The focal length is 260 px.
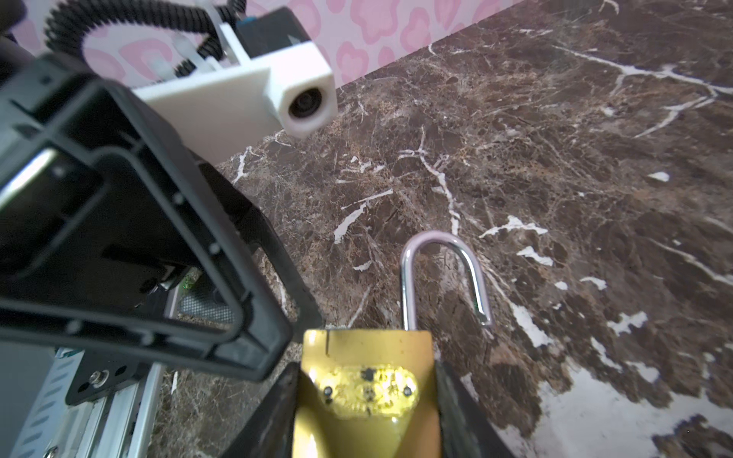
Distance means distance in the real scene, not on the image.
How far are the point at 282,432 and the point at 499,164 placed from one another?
0.248 meters

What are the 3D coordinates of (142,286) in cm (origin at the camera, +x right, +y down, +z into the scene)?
(-9.6, 2.3, 11.0)

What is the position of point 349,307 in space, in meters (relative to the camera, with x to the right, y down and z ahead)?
(-0.012, 0.056, 0.200)

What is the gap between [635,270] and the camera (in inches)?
6.23

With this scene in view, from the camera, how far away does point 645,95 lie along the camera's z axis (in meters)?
0.236

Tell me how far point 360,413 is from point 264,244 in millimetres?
99

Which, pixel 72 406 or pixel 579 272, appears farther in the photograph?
pixel 72 406

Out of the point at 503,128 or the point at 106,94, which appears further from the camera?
the point at 503,128

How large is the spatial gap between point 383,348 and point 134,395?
0.807 ft

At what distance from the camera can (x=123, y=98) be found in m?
0.066

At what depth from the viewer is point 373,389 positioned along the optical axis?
81 millimetres

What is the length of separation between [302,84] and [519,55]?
0.350 meters

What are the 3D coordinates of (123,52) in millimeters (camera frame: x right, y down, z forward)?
(-365, -252, 388)

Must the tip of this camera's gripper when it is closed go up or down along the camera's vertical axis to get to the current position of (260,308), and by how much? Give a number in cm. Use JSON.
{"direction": "up", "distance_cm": 3.0}

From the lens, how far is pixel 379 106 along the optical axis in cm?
36.1

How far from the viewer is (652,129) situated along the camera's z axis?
0.697 feet

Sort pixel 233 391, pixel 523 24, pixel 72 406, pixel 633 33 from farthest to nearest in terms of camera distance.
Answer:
1. pixel 523 24
2. pixel 633 33
3. pixel 72 406
4. pixel 233 391

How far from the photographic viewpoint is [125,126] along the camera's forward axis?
0.222 ft

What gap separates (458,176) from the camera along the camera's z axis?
0.244 m

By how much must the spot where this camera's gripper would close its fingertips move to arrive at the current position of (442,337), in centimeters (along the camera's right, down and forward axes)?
(5.2, 1.6, 7.4)

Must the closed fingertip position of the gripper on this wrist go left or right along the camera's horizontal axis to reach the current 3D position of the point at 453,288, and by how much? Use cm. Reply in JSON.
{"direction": "right", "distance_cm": 6.5}

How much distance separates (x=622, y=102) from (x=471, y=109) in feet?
0.431

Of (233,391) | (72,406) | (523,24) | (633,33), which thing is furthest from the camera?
(523,24)

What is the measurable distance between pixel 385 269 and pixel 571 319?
122 millimetres

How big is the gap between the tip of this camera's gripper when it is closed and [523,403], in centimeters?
10.4

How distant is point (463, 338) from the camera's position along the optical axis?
0.164m
